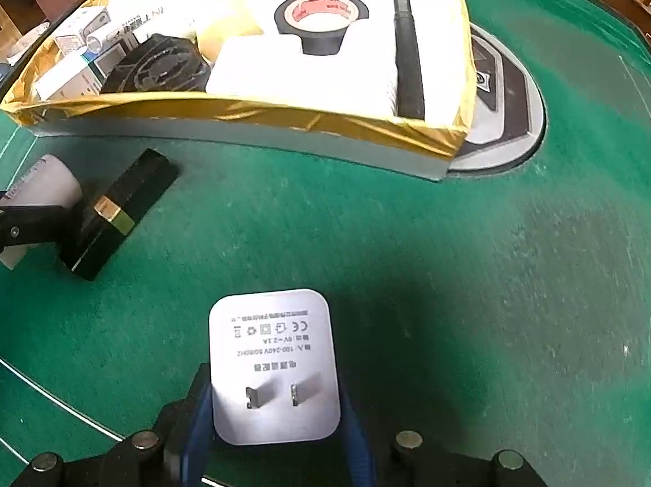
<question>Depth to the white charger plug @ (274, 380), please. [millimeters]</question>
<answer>105 millimeters from the camera.</answer>
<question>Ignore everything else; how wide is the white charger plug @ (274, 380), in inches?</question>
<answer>Looks like 1.6 inches.</answer>
